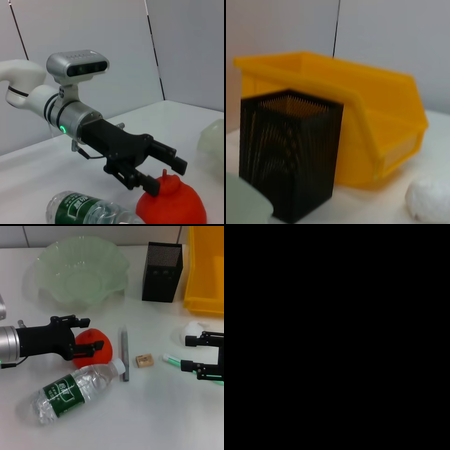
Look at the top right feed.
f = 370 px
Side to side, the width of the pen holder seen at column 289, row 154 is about 97 mm.
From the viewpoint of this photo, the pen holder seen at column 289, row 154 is 328 mm away.
